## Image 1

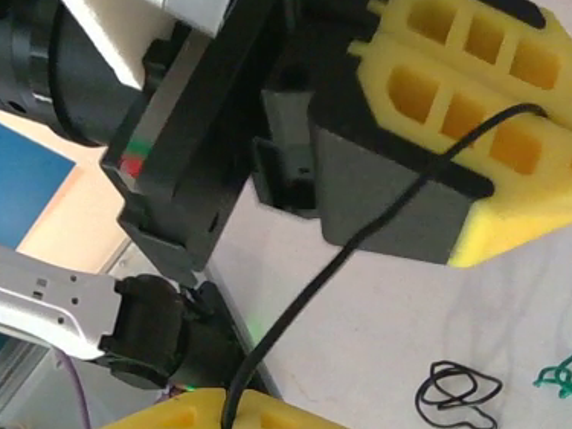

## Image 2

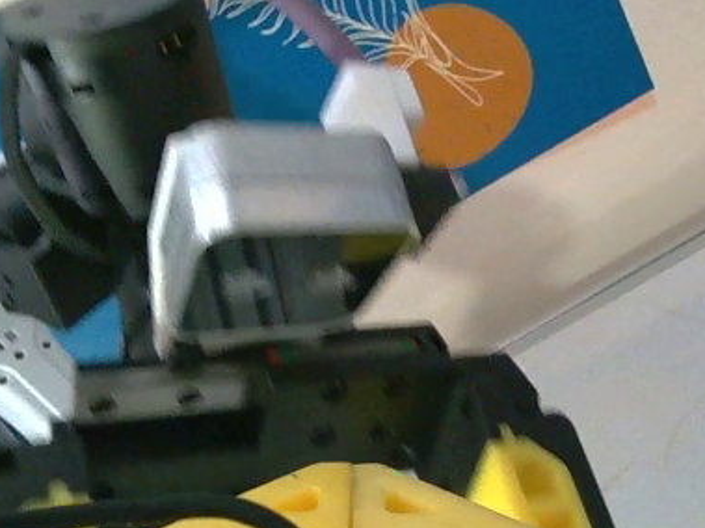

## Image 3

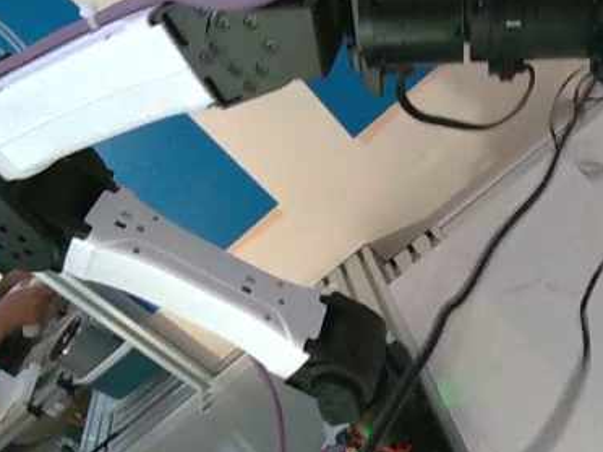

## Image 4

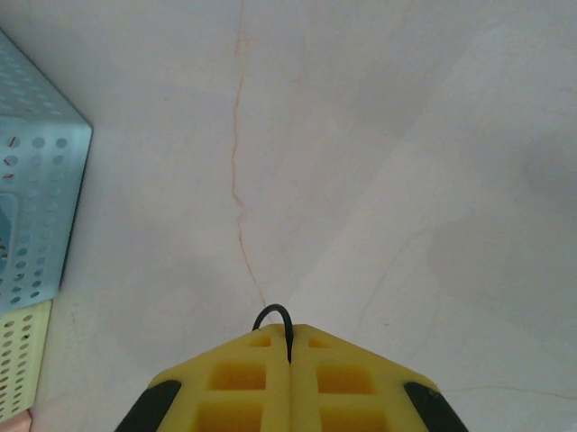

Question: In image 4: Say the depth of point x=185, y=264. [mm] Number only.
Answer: 229

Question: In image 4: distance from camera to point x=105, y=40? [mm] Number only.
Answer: 254

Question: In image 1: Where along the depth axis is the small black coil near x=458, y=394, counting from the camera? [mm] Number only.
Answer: 416

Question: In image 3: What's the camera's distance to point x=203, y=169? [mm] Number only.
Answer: 783

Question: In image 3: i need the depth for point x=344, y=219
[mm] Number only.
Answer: 837

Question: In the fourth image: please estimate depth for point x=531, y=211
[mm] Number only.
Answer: 115

